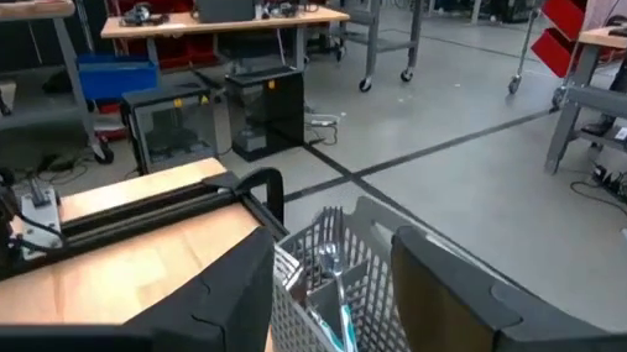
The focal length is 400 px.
Length of the straight line joining pixel (165, 221) and pixel (217, 290)?
A) 0.62 m
B) 1.24 m
C) 0.15 m
D) 0.31 m
Answer:
A) 0.62 m
I want the depth gap: how far behind pixel (249, 182) is pixel (202, 142)?
A) 0.81 m
B) 1.77 m
Answer:
B) 1.77 m
Out of pixel (221, 68) and pixel (260, 151), which is closer in?
A) pixel (260, 151)
B) pixel (221, 68)
Answer:
A) pixel (260, 151)
